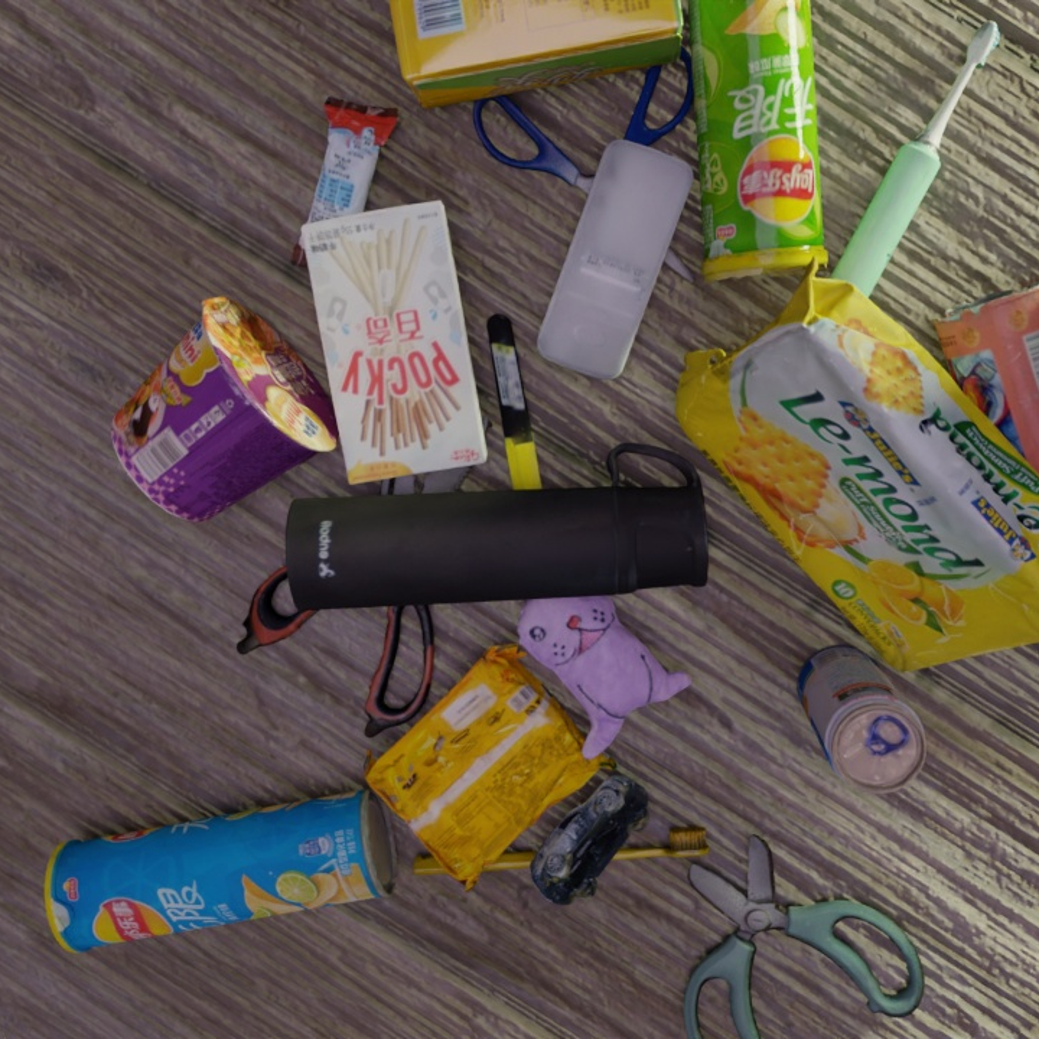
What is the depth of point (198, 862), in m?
0.805
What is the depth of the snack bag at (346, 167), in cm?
79.6
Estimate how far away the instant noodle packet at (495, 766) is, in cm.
82.9
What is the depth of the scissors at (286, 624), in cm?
83.3
